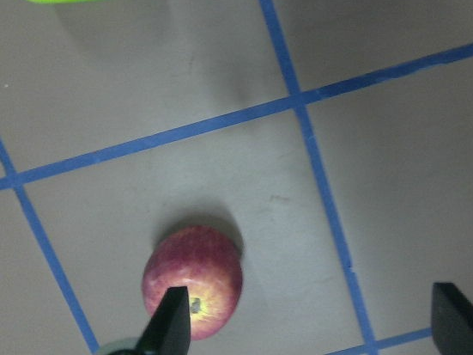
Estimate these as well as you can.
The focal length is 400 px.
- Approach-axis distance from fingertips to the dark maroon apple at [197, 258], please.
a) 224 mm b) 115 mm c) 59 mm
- b)
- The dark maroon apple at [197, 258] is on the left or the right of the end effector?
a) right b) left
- b)
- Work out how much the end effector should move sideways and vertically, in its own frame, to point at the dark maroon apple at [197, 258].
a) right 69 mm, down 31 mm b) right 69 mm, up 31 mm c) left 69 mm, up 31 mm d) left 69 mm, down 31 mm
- d)
